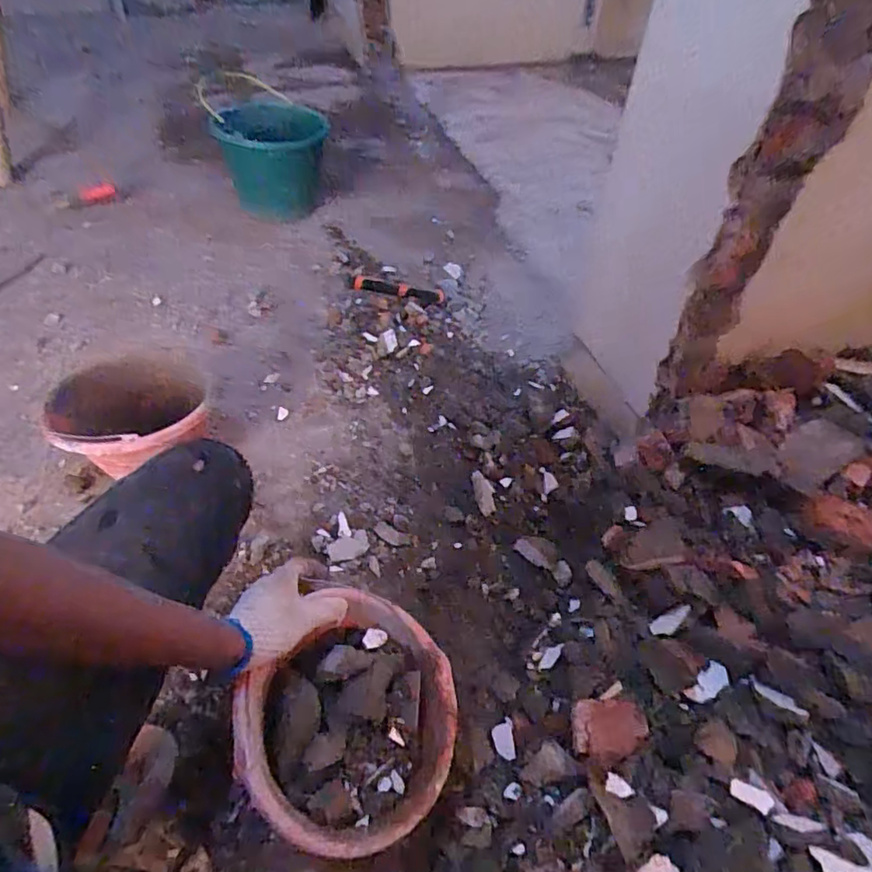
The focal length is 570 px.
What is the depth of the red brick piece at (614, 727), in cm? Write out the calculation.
Edge pixels: (572, 731), (649, 731)
True span across the line of sight ≈ 9.5 cm
Span in pixels = 649 - 572 = 77 px
Depth = focal length * true span / span in pixels = 570 * 9.5 / 77 = 70.3 cm
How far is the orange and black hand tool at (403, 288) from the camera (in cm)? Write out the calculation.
Edge pixels: (349, 283), (445, 300)
True span across the line of sight ≈ 22.2 cm
Span in pixels = sqrt((445 - 349)^2 + (300 - 283)^2) = 97 px
Depth = focal length * true span / span in pixels = 570 * 22.2 / 97 = 130.5 cm
